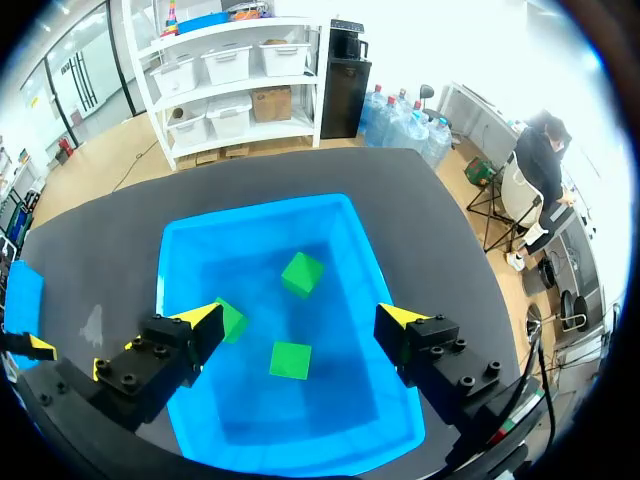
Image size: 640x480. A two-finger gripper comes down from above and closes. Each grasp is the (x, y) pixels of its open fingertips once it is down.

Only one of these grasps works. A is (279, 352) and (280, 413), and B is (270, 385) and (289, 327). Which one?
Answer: B

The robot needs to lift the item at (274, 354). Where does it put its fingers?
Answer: [[263, 356], [320, 361]]

